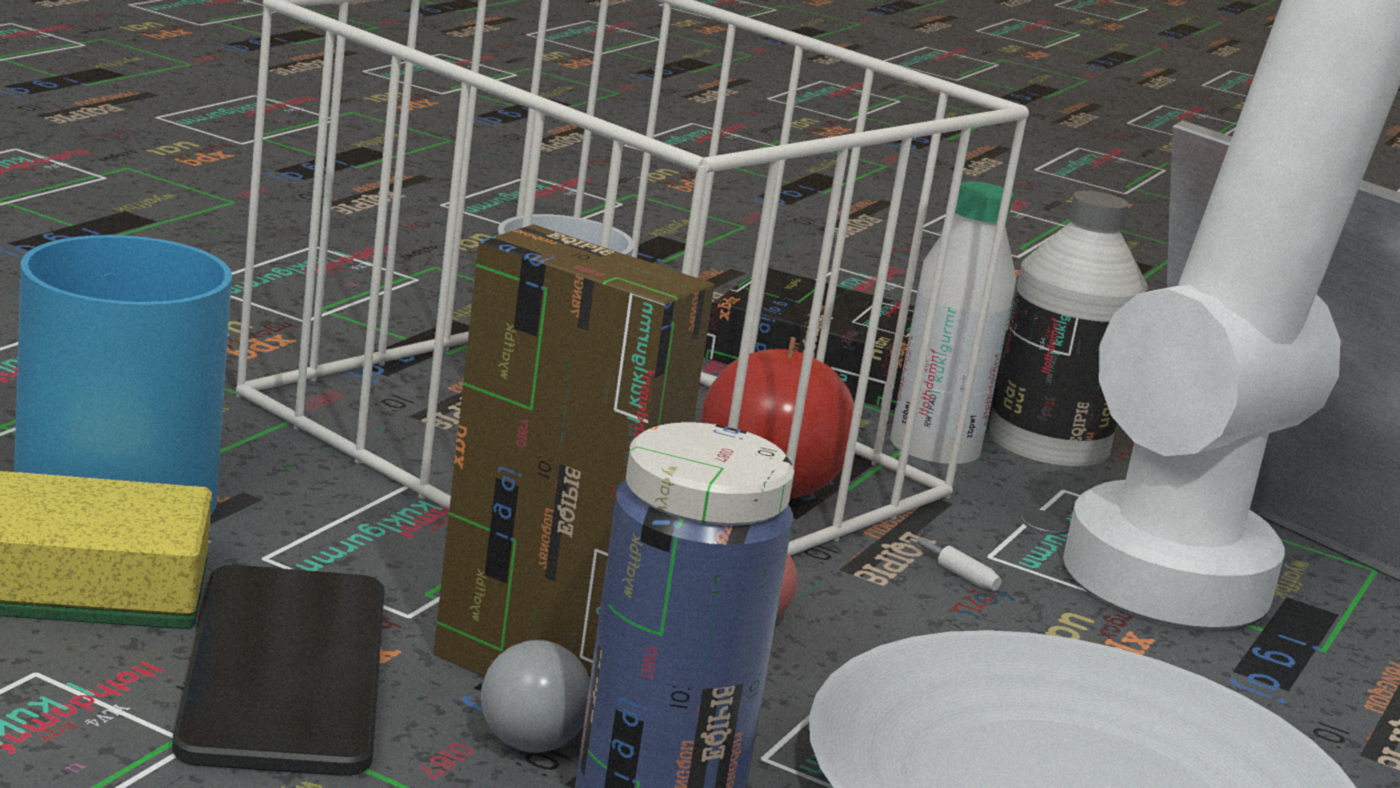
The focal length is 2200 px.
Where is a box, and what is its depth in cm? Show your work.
Position in the image: (555, 432)
Endpoints: (554, 642), (598, 245)
Size in the image = √((598 − 554)² + (642 − 245)²) = 399 px
Actual size ≈ 15.9 cm
Distance = focal length × actual size / size in the image = 2200 × 15.9 / 399 = 87.7 cm
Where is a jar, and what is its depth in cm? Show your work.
Position in the image: (687, 610)
Endpoints: (602, 600), (774, 624)
Size in the image = √((774 − 602)² + (624 − 600)²) = 174 px
Actual size ≈ 6.2 cm
Distance = focal length × actual size / size in the image = 2200 × 6.2 / 174 = 78.4 cm
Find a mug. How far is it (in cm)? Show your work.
Position in the image: (122, 361)
Endpoints: (18, 365), (224, 379)
Size in the image = √((224 − 18)² + (379 − 365)²) = 206 px
Actual size ≈ 8.8 cm
Distance = focal length × actual size / size in the image = 2200 × 8.8 / 206 = 94.0 cm
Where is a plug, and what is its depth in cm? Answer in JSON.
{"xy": [963, 566], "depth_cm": 104.9}
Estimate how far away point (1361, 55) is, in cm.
93.9
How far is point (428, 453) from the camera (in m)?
1.043
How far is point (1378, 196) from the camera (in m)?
1.029
